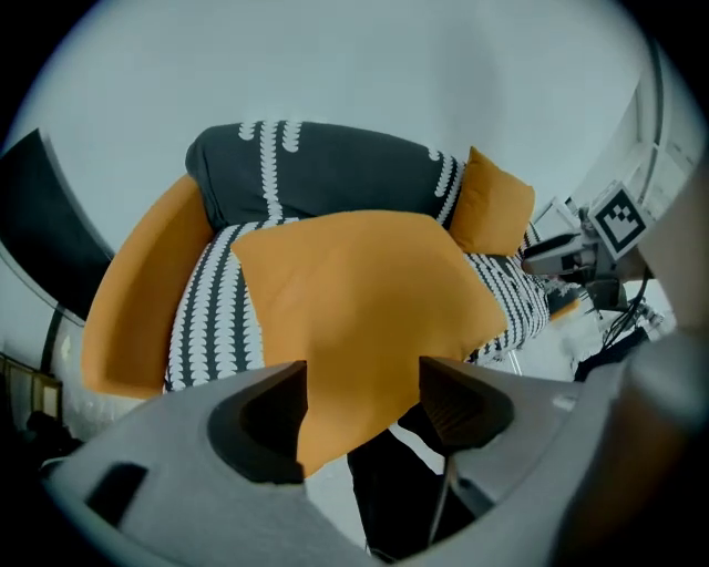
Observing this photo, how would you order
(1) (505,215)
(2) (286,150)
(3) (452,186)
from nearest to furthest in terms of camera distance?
(2) (286,150) → (1) (505,215) → (3) (452,186)

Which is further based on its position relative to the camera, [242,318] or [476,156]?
[476,156]

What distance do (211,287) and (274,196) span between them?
33.1cm

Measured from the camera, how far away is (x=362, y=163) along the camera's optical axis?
1.515 feet

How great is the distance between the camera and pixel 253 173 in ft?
1.325

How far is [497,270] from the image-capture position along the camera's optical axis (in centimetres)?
50.5

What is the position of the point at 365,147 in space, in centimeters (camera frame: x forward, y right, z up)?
(43.5, 2.3, 41.5)

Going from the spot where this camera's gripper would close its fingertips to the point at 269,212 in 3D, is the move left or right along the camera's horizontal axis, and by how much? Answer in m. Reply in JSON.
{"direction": "left", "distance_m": 0.305}

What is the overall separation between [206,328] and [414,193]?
0.746m

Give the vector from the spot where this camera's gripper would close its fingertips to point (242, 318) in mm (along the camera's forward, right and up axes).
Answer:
(214, -263, -26)

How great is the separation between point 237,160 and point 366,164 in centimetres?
39.3

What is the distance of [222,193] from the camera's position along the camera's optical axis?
40.9 centimetres

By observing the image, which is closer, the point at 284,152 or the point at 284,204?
the point at 284,152

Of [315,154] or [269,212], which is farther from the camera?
[269,212]

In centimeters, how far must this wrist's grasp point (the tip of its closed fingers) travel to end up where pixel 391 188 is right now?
57.7

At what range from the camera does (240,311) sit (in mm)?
331

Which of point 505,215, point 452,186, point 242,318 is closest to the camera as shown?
point 242,318

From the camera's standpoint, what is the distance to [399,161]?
0.473 meters

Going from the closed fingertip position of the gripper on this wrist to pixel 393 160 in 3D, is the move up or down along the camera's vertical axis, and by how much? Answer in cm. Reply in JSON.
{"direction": "up", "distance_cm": 45.3}

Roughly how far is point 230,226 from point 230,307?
0.328 meters

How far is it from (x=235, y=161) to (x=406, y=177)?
0.546 m

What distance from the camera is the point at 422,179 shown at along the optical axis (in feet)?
1.717

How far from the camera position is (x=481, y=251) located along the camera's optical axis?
544mm

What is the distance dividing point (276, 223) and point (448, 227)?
2.303 feet

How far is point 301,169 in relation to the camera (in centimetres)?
43.9

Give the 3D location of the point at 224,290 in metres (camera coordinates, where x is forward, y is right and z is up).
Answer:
(0.350, -0.328, -0.021)

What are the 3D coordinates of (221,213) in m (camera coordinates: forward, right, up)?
(0.448, -0.458, 0.233)
